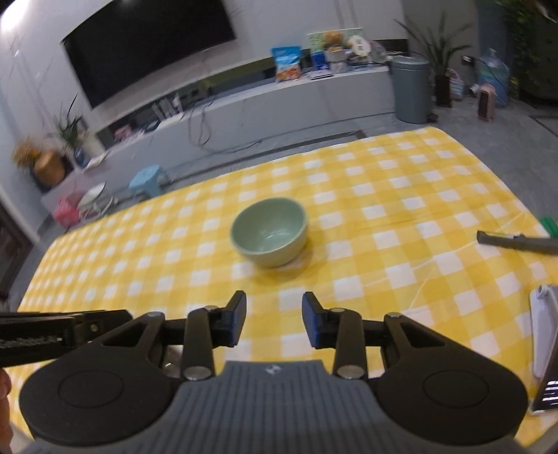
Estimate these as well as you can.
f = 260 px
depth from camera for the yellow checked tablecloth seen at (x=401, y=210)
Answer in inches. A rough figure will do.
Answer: 13 inches or so.
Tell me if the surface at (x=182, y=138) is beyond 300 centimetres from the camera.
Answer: no
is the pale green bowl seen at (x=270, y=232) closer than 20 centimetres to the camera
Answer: no
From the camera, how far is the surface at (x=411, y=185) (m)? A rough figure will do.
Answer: 0.37 metres or so.
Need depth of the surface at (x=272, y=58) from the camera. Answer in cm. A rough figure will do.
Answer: That's 145 centimetres.
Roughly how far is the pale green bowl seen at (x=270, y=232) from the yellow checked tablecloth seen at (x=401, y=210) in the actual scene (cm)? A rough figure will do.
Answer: Just about 19 centimetres.
